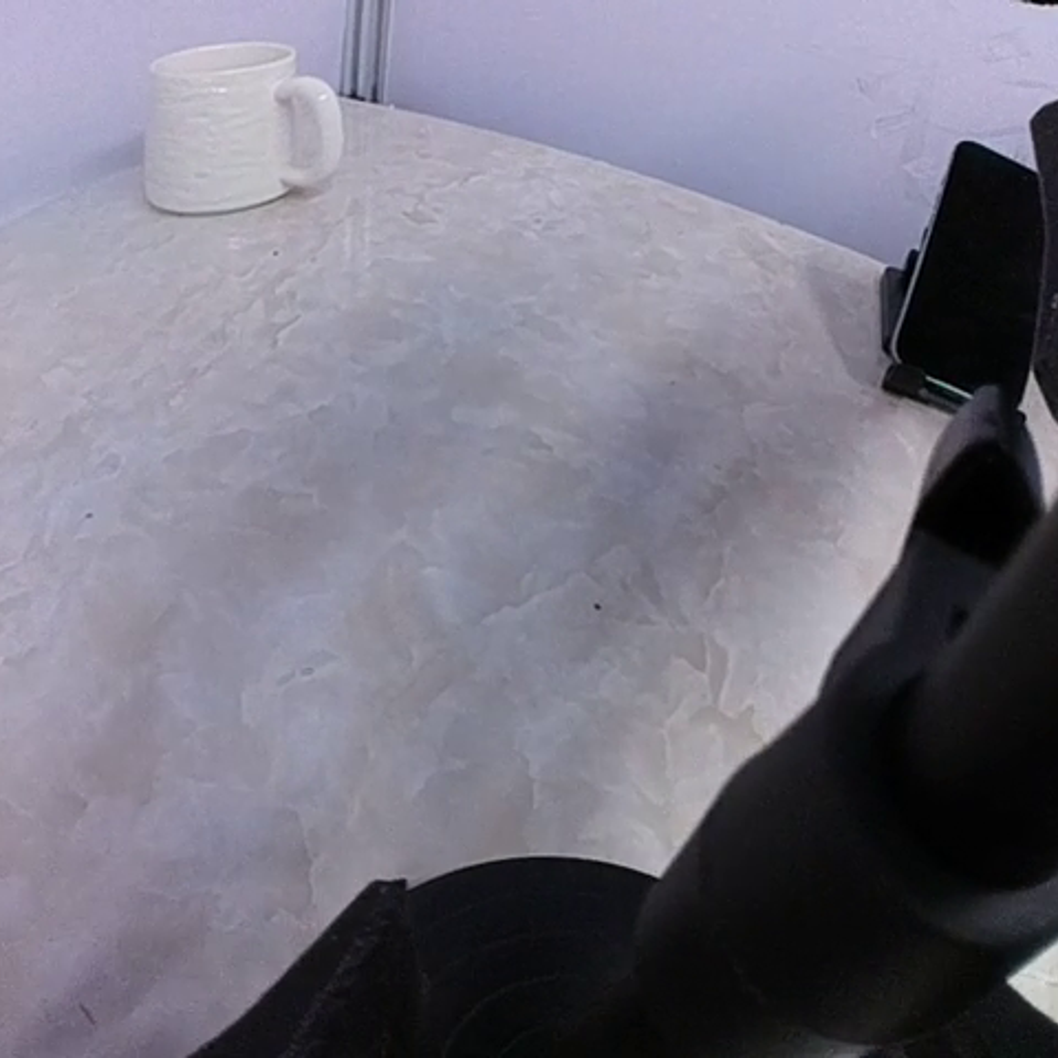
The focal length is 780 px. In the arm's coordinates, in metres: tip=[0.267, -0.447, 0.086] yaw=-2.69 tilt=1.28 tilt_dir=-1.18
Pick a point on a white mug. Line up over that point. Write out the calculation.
White mug: pixel (232, 111)
Where the gripper would land: (580, 1004)
Gap right in the image ≈ -0.209 m
Gap up in the image ≈ 0.371 m
Image right, in the arm's axes = (cos(yaw), sin(yaw)) = (cos(-2.69), sin(-2.69)) = (-0.900, -0.436)
Image up, in the arm's axes = (-sin(yaw), cos(yaw)) = (0.436, -0.900)
Move = gap right · image right + gap up · image up = -0.209 · (-0.900, -0.436) + 0.371 · (0.436, -0.900) = (0.350, -0.243) m
Target = tip + move = (0.267, -0.447) + (0.350, -0.243) = (0.617, -0.690) m
Length of the move = √(0.350² + (-0.243)²) = 0.426 m
Lined up to begin with (within 0.02 m)? 0.426 ≥ 0.02, so no
